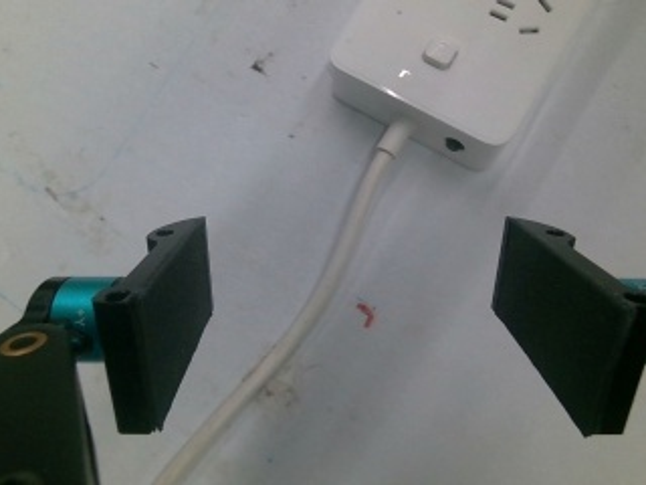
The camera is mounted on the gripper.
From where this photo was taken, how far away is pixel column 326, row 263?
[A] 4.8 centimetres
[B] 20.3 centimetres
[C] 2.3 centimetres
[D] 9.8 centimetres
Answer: B
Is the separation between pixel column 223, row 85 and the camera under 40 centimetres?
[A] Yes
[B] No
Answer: A
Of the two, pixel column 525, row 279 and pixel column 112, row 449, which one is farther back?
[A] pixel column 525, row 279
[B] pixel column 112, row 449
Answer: B
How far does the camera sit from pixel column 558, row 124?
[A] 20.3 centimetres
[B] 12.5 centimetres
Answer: A
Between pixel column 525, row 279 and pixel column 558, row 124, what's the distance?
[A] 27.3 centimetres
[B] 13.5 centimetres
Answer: B
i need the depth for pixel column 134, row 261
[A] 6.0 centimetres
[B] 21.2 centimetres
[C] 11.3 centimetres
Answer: B
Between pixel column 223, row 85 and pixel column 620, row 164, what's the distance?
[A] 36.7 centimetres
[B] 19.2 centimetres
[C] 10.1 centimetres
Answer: B
